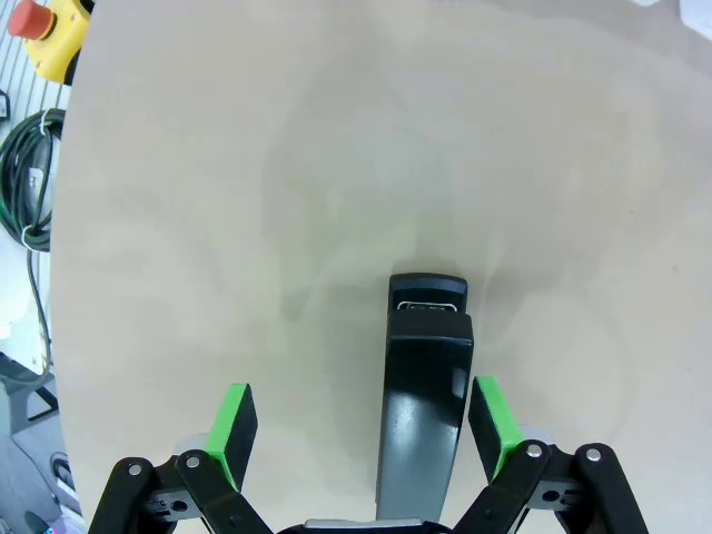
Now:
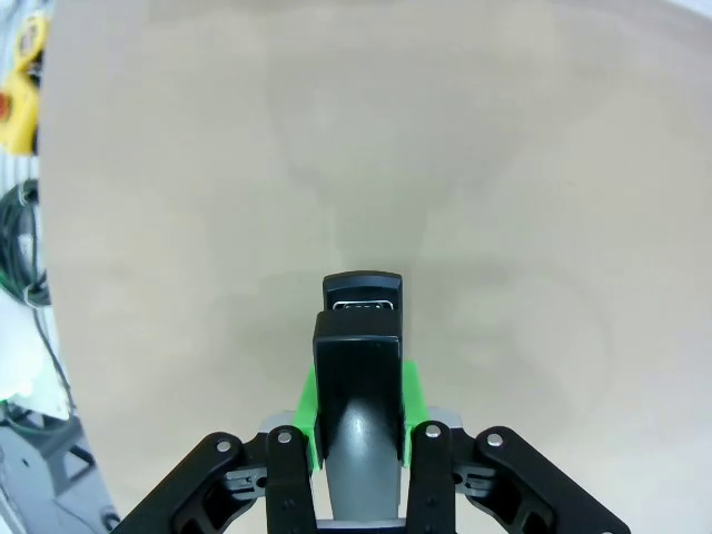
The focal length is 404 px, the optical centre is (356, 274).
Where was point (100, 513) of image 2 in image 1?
[52, 457]
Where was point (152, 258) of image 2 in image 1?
[184, 240]
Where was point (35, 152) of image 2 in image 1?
[68, 81]
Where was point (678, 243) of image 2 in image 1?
out of view
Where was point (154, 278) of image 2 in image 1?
[180, 264]
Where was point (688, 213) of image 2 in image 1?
out of view
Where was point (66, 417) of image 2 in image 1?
[39, 372]
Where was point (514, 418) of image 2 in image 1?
hidden
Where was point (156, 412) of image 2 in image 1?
[147, 412]
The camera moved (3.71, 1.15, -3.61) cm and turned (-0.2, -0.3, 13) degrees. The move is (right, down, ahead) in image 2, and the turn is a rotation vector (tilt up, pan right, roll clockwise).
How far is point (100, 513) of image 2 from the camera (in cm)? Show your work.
Match in image 1: (52, 457)
Lens distortion: too large to triangulate
Depth by eye ≈ 152.5 cm
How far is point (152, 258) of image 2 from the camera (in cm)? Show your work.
Match in image 1: (184, 240)
Lens distortion: too large to triangulate
Depth by eye ≈ 21.9 cm
